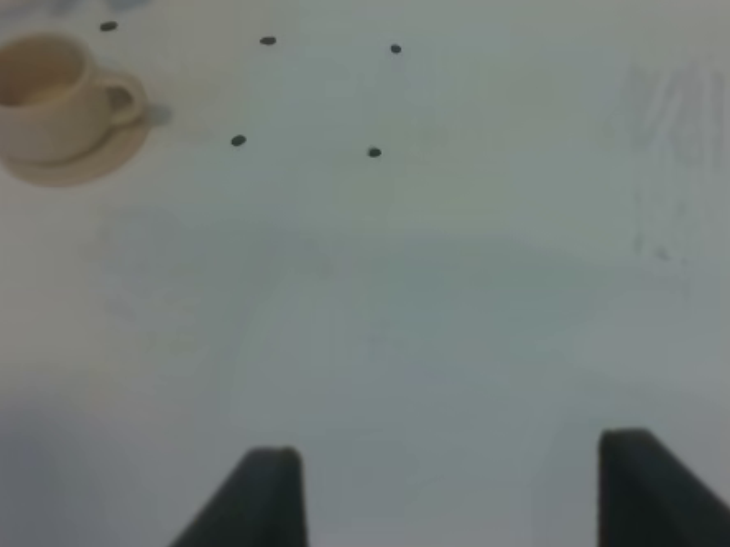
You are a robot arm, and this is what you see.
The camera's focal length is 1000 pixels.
Along the viewing direction, how far away is pixel column 63, row 416?
38.9 centimetres
I want to know how far pixel column 513, row 503 is from the camera.
35.9 centimetres
Please report the distance between the lens and pixel column 614, row 165.
45.0 centimetres
